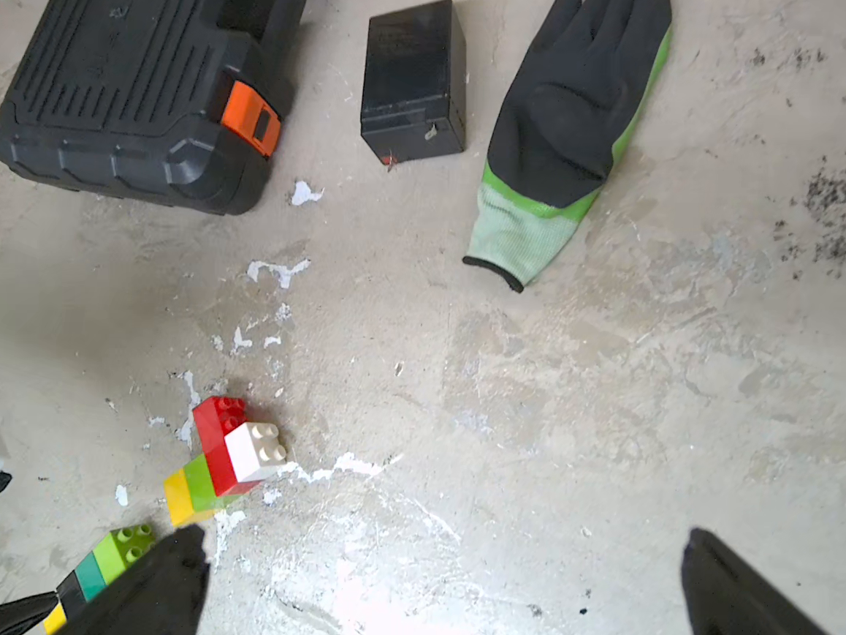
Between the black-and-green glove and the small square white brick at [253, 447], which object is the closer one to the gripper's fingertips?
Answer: the small square white brick
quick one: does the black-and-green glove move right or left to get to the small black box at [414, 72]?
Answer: left
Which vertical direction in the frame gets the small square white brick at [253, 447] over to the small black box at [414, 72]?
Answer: up
